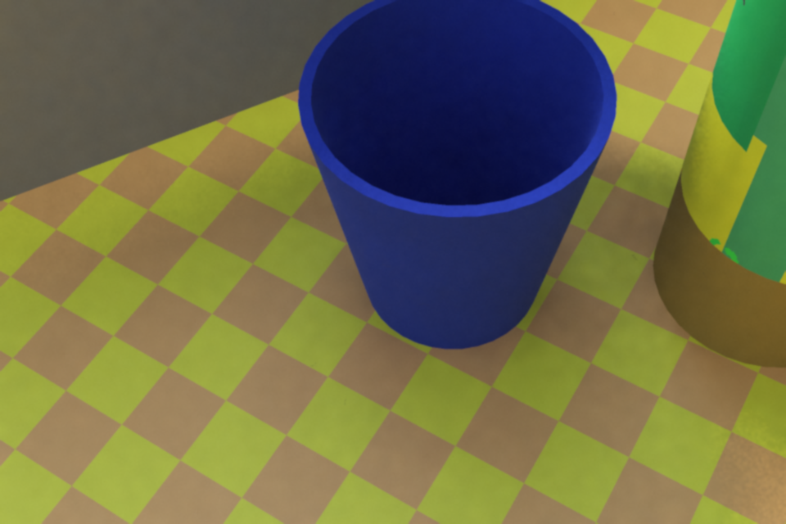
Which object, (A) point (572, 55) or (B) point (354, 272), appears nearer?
(A) point (572, 55)

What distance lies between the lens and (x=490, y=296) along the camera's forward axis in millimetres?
246

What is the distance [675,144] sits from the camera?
1.033 ft

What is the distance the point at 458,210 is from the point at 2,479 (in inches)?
5.68

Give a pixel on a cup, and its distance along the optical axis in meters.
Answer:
[455,142], 0.281 meters

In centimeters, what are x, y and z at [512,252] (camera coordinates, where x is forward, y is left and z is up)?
(22.7, -2.8, 0.2)

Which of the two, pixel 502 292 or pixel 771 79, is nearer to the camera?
pixel 771 79

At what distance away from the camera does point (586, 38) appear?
23.4 centimetres

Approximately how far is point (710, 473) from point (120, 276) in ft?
0.57

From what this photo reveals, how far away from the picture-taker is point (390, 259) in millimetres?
234

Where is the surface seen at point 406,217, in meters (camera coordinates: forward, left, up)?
(0.210, -0.003, 0.010)

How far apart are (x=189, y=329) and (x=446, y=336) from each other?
0.245 ft

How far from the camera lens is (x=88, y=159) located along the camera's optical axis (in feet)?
1.03

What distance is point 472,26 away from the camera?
252mm

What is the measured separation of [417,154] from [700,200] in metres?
0.08

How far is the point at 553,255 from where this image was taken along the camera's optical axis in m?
0.25

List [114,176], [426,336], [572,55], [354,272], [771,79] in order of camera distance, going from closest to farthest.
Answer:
[771,79], [572,55], [426,336], [354,272], [114,176]

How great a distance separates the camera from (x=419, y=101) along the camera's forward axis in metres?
0.27
